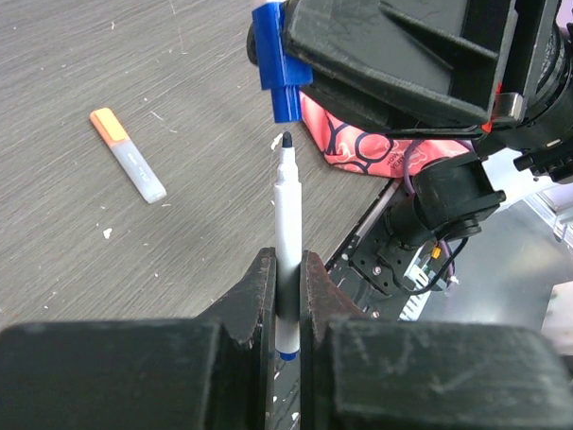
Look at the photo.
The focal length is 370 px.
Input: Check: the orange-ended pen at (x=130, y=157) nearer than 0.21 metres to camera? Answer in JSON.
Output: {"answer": false}
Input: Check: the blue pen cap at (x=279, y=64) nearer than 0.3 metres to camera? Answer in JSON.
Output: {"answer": true}
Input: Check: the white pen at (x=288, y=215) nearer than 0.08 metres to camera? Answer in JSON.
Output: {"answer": false}
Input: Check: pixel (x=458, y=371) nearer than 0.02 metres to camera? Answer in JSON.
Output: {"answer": false}
